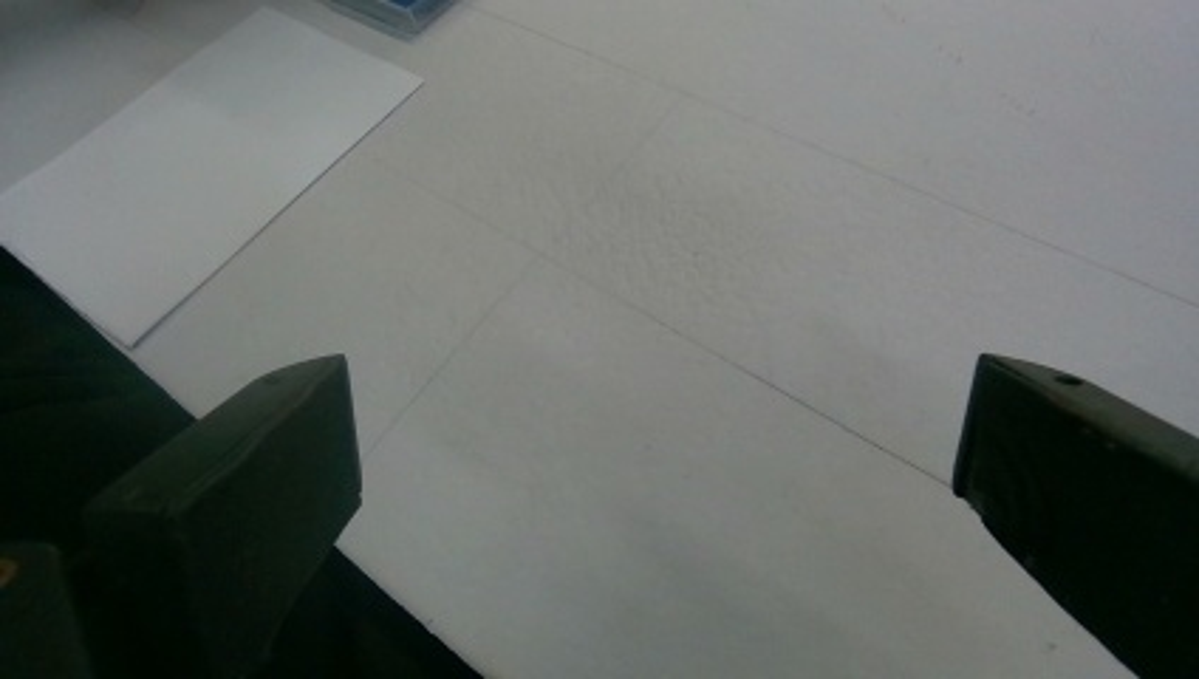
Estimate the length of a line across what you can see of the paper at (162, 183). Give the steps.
Real size ≈ 14.7 cm
Edge pixels: (50, 285), (326, 37)
Size in pixels = √((326 − 50)² + (285 − 37)²) = 371 px
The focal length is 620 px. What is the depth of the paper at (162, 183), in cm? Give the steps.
Depth = focal length × real size ÷ size in pixels = 620 × 14.7 ÷ 371 = 24.6 cm
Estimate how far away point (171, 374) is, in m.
0.20
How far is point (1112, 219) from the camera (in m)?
0.20
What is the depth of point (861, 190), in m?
0.21
